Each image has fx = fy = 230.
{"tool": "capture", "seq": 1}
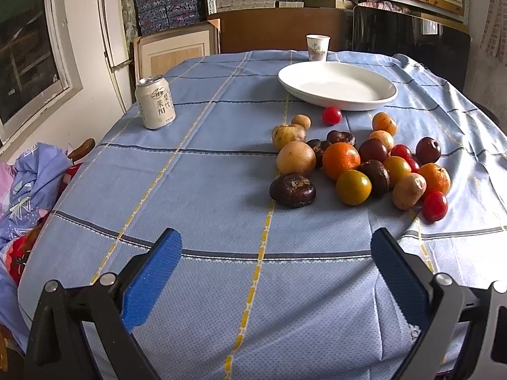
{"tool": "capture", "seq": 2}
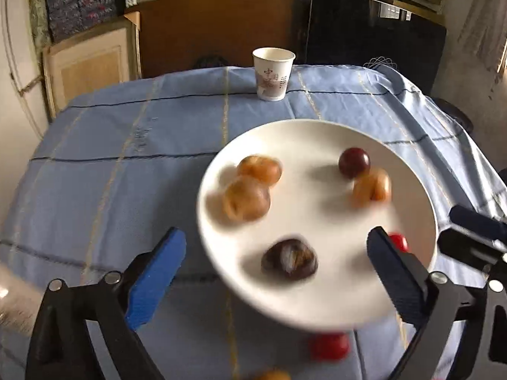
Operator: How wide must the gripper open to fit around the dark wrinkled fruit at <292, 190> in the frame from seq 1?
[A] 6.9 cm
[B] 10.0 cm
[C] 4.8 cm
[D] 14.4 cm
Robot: C
